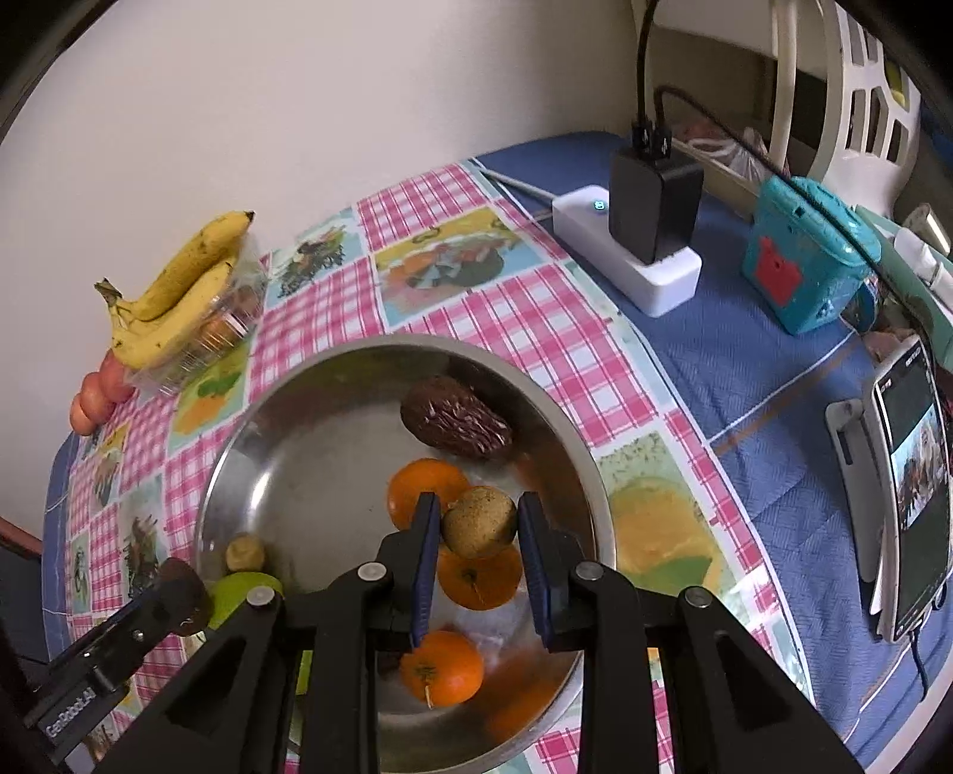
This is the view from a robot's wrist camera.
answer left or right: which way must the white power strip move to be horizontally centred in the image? left
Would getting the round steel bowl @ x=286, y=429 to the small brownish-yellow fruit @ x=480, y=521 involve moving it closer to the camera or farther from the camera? closer
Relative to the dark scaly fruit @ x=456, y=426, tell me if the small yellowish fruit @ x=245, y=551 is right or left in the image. left
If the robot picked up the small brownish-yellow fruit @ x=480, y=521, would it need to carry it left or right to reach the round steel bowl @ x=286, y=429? left
